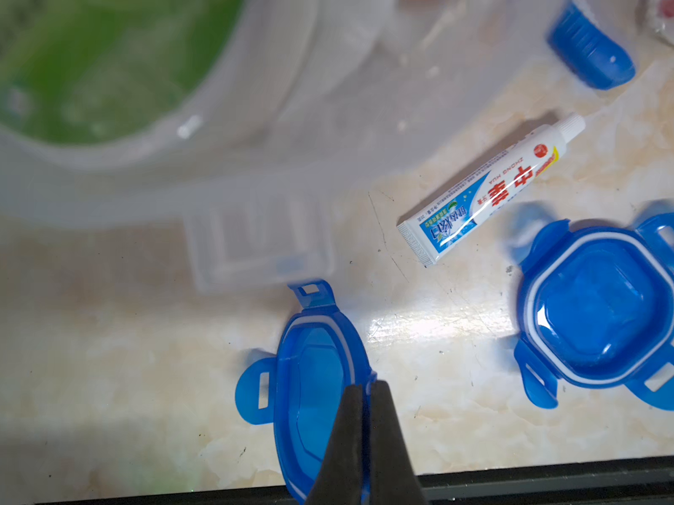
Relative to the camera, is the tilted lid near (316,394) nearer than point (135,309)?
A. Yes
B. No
A
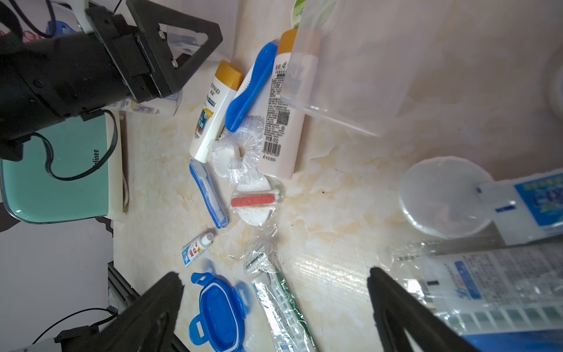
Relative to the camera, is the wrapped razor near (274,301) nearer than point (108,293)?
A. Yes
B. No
A
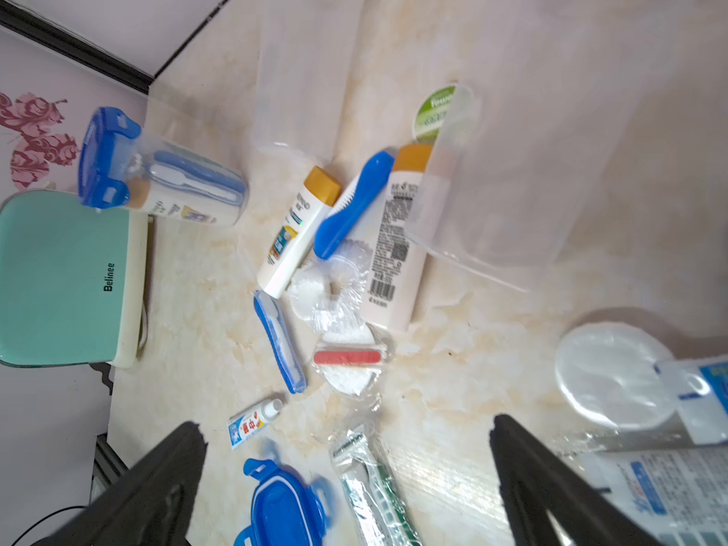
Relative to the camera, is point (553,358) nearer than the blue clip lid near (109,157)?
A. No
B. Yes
B
